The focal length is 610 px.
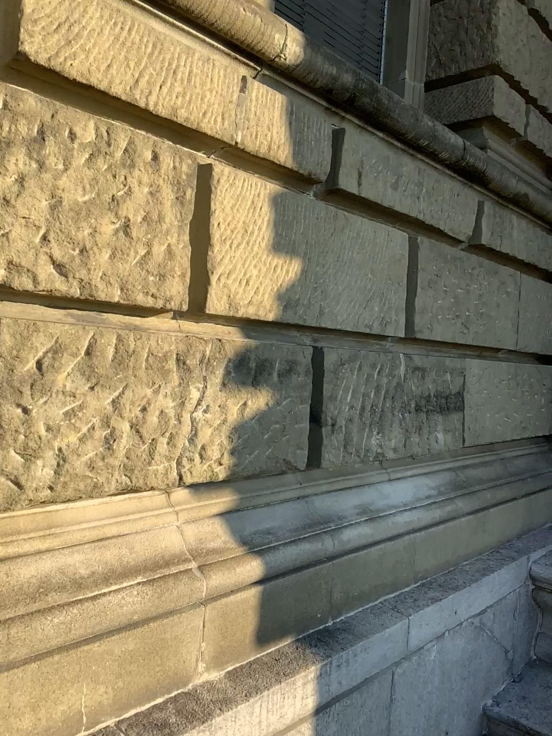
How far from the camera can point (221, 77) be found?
1763mm

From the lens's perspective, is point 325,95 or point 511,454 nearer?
point 325,95

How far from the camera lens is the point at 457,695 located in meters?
2.64

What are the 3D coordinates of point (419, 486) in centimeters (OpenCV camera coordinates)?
(65, 56, 273)

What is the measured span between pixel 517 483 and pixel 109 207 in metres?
2.73

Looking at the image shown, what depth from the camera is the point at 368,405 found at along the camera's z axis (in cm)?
241

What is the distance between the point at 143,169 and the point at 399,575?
6.07 feet

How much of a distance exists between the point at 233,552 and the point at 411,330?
1.31 meters

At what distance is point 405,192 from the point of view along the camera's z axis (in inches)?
98.8

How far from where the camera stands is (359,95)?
224 centimetres

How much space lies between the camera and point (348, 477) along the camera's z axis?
2420 millimetres

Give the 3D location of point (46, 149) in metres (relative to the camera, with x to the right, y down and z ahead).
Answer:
(-0.52, -0.48, 1.39)

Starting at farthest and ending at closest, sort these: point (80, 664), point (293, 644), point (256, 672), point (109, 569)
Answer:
point (293, 644) > point (256, 672) > point (109, 569) > point (80, 664)

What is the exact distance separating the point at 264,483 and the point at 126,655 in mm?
738

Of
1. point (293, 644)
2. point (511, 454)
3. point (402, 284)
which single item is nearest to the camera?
point (293, 644)

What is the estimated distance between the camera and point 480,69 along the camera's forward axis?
337cm

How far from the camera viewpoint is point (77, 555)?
1526mm

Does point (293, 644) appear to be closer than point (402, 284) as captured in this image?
Yes

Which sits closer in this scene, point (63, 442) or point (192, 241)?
point (63, 442)

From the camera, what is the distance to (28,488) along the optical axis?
1430mm

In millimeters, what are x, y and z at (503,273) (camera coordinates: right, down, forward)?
(1201, -457, 3217)

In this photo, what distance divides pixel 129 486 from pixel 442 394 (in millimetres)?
1693

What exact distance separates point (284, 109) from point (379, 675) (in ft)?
6.43
